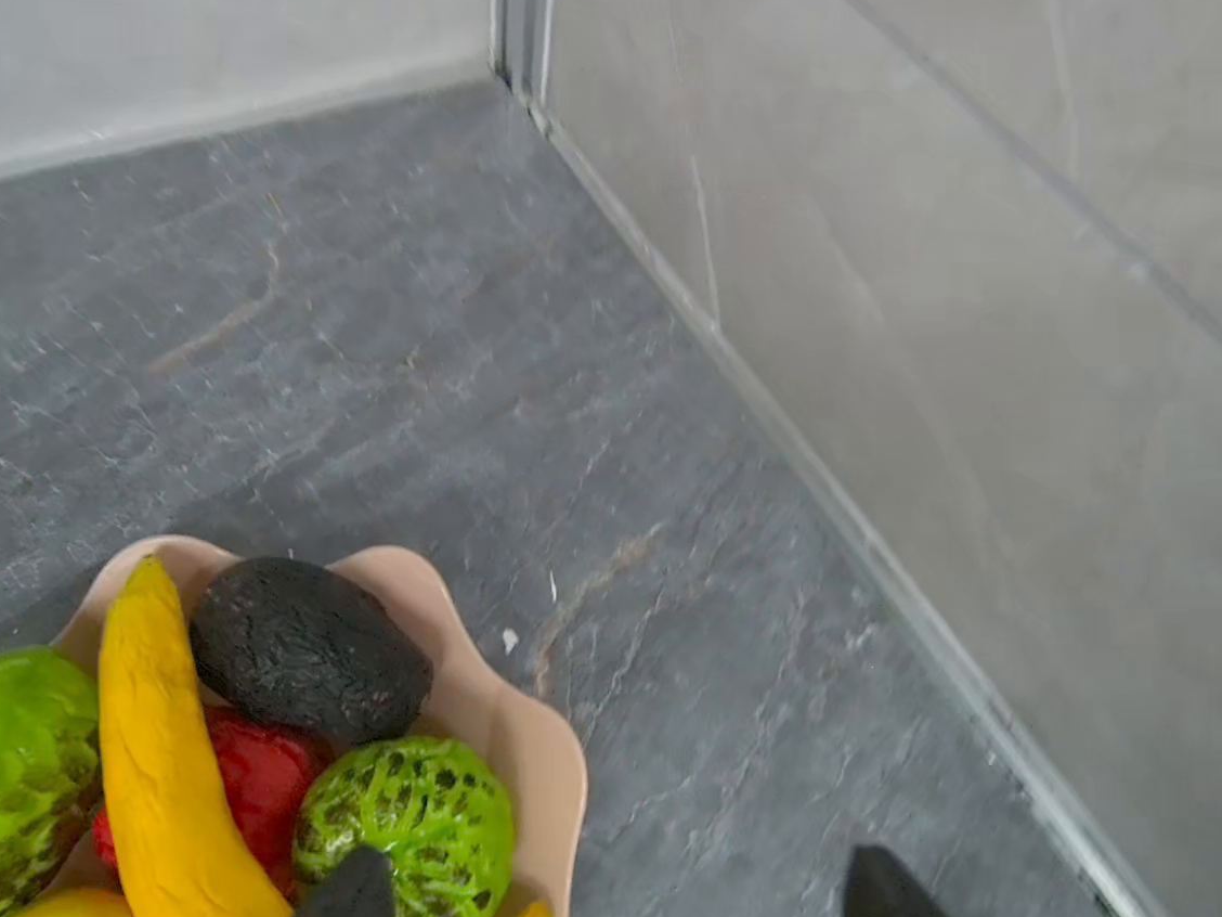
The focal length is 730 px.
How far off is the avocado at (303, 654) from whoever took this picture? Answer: 25.2 centimeters.
